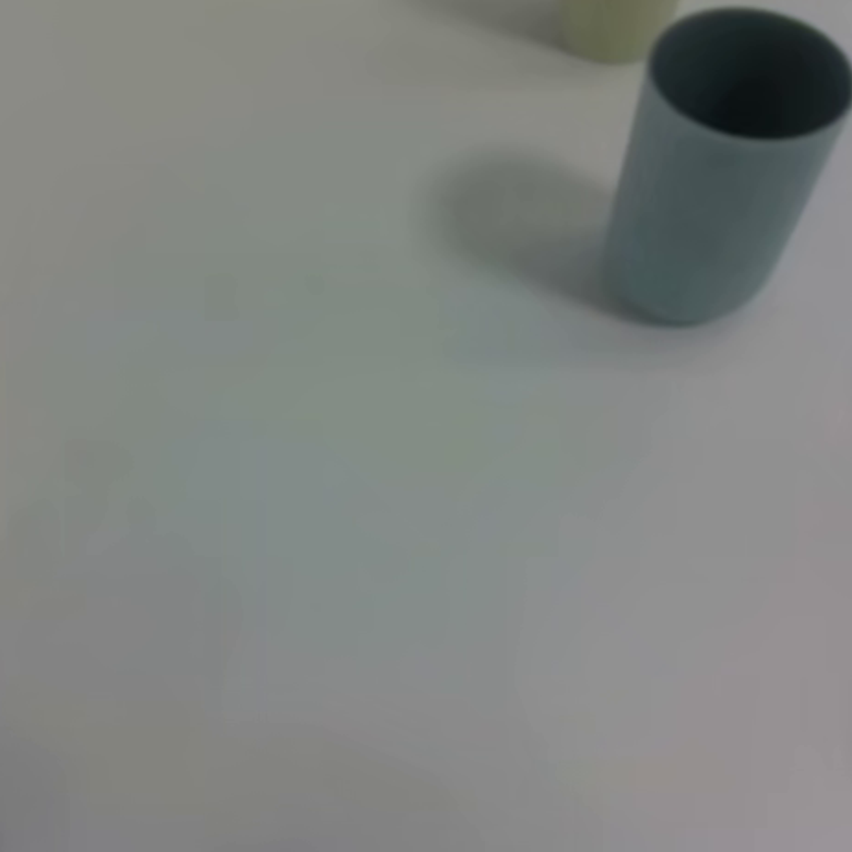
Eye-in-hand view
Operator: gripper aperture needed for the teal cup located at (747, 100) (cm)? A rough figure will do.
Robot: 7 cm, roughly.
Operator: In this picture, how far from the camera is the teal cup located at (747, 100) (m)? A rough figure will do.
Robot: Around 0.43 m.
